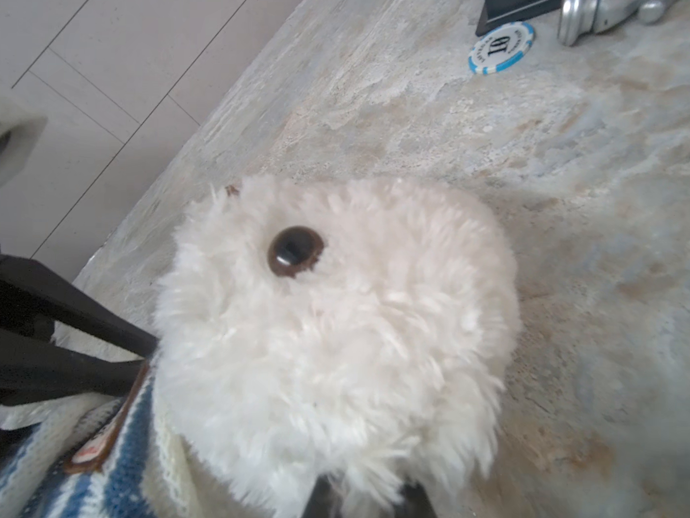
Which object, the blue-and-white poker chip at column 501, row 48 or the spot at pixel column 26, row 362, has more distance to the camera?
the blue-and-white poker chip at column 501, row 48
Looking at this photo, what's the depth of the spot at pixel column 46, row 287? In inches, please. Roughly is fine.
6 in
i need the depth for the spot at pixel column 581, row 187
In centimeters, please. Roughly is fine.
15 cm
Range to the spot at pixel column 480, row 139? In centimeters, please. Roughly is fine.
19 cm
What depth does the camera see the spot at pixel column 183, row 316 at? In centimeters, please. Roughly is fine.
11 cm
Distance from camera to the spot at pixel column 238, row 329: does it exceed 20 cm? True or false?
false
